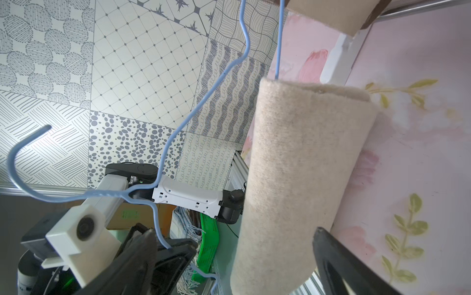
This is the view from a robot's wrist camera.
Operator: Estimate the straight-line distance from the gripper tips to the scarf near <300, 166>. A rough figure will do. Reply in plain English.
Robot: approx 4 inches
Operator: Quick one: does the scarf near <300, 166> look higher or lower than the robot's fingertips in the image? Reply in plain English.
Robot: The scarf near <300, 166> is higher in the image.
